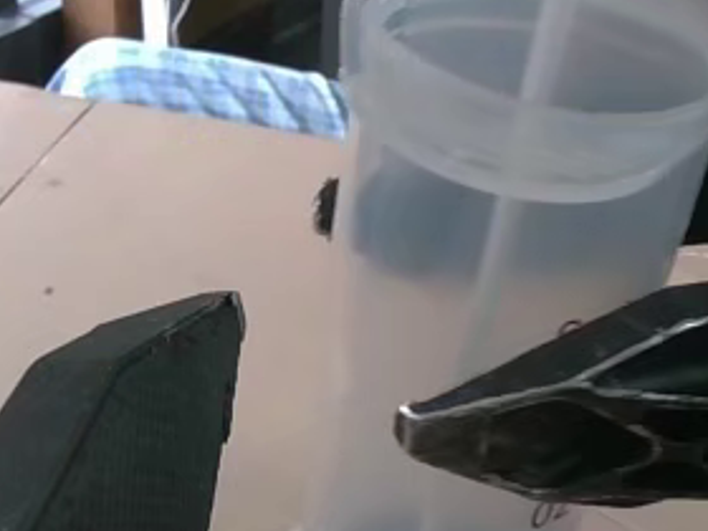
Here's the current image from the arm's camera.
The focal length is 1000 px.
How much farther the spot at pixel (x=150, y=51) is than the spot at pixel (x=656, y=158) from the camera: 97.3cm.
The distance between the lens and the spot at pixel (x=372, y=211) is 10.9cm.
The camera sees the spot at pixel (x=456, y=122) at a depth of 9.5cm.
